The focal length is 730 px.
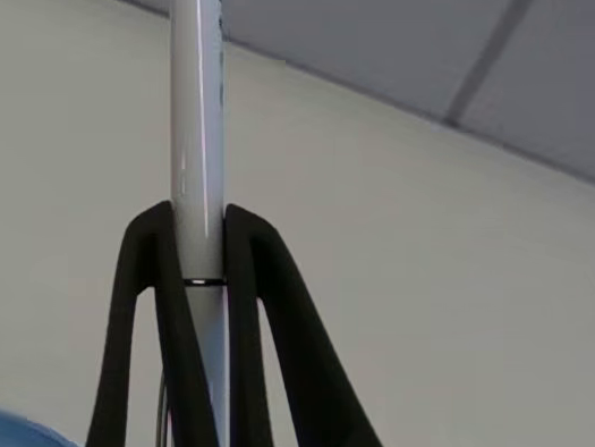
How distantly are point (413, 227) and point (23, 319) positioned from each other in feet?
0.695

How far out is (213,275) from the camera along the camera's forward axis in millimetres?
115

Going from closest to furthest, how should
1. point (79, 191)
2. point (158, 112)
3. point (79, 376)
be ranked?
1. point (79, 376)
2. point (79, 191)
3. point (158, 112)

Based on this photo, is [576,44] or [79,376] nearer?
[79,376]

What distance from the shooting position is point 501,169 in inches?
17.53

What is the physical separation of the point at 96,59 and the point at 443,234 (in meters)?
0.224

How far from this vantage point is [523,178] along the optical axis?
0.445 m

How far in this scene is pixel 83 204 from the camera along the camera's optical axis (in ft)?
1.249

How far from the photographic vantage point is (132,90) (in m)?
0.425

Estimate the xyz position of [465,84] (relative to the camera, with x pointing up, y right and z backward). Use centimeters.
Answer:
(7.5, 8.7, -42.6)

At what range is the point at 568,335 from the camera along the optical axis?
15.67 inches

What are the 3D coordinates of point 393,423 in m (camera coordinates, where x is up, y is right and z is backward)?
(-0.095, 0.043, -0.355)

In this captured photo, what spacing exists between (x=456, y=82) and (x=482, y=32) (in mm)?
36

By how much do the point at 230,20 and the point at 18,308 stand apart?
0.213 meters

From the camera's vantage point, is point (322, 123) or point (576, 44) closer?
point (576, 44)

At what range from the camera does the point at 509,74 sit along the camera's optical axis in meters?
0.413

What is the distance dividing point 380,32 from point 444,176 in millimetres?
88

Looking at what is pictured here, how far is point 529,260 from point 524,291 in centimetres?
2.0

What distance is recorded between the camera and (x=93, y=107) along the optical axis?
414 millimetres

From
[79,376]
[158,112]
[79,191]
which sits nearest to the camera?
[79,376]

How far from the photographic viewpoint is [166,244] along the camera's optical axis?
0.110 m

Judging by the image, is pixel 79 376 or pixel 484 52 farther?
pixel 484 52

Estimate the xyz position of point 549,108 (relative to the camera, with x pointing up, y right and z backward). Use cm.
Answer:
(6.0, 12.8, -42.2)
